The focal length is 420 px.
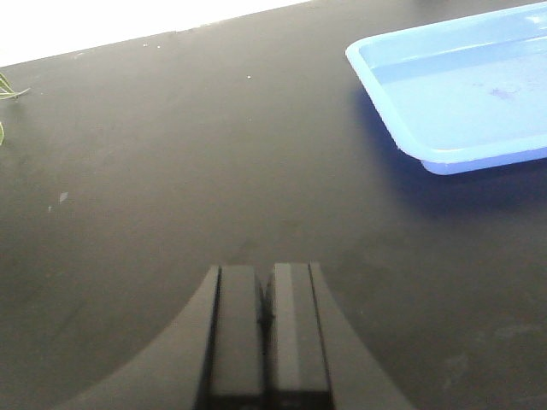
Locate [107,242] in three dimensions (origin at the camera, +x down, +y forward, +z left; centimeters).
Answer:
(4.4, 33.8, 12.5)

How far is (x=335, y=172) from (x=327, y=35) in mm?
334

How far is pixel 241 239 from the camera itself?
12.24 inches

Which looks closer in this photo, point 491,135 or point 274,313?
point 274,313

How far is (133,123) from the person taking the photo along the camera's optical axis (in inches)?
19.79

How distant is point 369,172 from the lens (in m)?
0.34

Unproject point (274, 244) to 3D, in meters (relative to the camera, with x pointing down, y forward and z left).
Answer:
(0.042, 0.300, -0.008)

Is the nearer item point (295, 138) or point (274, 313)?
point (274, 313)

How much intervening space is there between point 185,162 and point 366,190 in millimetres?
179

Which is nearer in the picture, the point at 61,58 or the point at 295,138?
the point at 295,138

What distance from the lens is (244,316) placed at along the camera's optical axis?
0.298ft

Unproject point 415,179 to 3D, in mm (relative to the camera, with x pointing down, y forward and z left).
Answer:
(-5, 325, -117)

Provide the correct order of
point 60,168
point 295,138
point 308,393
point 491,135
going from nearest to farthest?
point 308,393, point 491,135, point 295,138, point 60,168

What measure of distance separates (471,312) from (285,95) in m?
0.32

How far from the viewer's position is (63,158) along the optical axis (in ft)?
1.53

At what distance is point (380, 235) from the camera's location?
0.29 m

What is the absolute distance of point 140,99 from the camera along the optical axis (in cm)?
55.4

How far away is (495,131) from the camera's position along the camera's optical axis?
354mm

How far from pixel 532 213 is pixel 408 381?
14.7 centimetres

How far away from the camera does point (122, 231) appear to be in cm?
34.6

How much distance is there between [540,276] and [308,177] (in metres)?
0.17

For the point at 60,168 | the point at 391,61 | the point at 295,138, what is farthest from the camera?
the point at 391,61

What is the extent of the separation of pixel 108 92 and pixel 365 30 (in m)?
0.37
